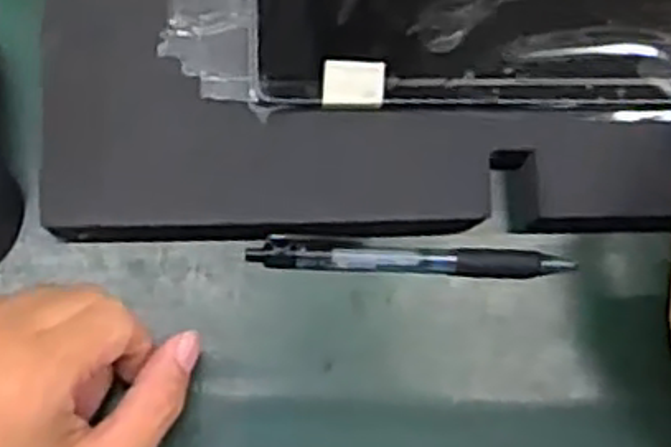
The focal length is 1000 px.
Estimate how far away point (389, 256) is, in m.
0.428
